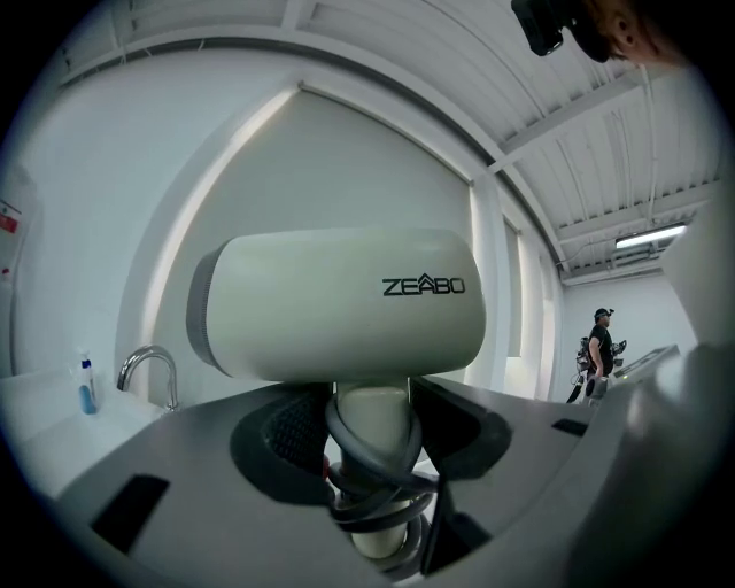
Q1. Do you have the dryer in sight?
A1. Yes.

